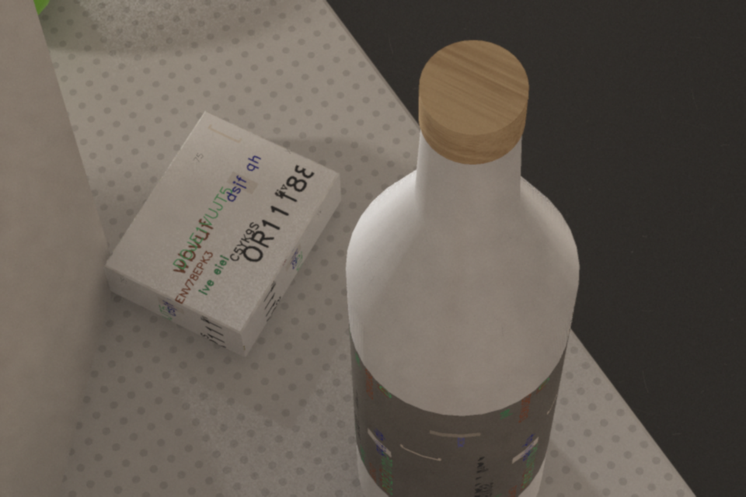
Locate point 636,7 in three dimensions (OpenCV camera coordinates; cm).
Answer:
(23.6, -21.7, 178.9)

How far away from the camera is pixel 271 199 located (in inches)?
33.07

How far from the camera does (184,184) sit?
0.844 meters

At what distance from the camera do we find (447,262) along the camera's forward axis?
1.975 ft

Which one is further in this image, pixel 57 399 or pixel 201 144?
pixel 201 144

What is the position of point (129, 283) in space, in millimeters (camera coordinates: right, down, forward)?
(-101, 14, 829)

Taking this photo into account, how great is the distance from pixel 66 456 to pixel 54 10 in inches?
8.63

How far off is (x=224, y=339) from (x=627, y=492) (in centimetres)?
17.8

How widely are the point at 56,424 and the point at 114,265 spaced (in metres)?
0.076

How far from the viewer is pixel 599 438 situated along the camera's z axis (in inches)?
32.26

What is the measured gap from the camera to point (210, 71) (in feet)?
2.947

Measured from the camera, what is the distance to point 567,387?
82.9 centimetres

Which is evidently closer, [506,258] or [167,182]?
[506,258]

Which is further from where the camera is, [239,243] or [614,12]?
[614,12]

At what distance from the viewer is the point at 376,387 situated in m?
0.675

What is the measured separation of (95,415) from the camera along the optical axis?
827 millimetres

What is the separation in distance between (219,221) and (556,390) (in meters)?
0.194

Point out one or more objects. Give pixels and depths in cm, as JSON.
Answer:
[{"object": "box", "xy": [224, 233], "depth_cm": 83.3}]
